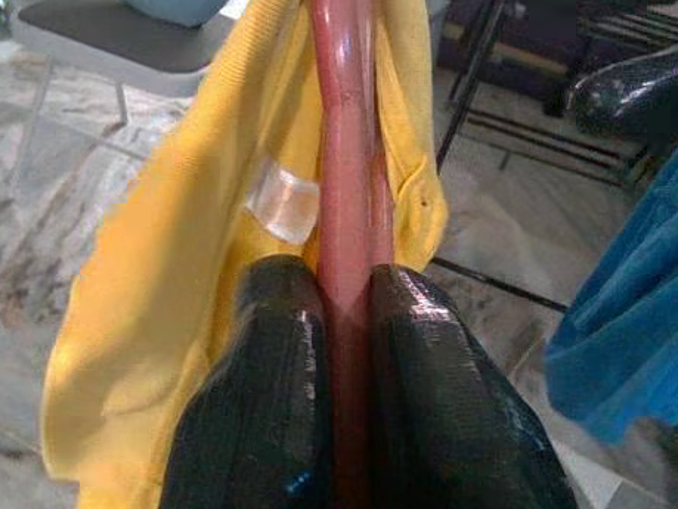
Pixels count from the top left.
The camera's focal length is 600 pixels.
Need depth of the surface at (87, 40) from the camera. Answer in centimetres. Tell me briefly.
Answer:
The depth of the surface at (87, 40) is 96.0 cm.
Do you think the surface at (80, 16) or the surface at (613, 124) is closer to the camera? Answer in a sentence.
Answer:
In the depth comparison of the surface at (80, 16) and the surface at (613, 124), the closer one is the surface at (613, 124).
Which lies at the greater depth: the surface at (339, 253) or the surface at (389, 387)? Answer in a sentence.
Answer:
Of the surface at (339, 253) and the surface at (389, 387), the camera is farther from the surface at (339, 253).
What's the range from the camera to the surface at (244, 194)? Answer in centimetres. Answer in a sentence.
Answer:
The estimated depth of the surface at (244, 194) from the camera is 14.4 cm.
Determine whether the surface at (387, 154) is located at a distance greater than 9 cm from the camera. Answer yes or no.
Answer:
yes
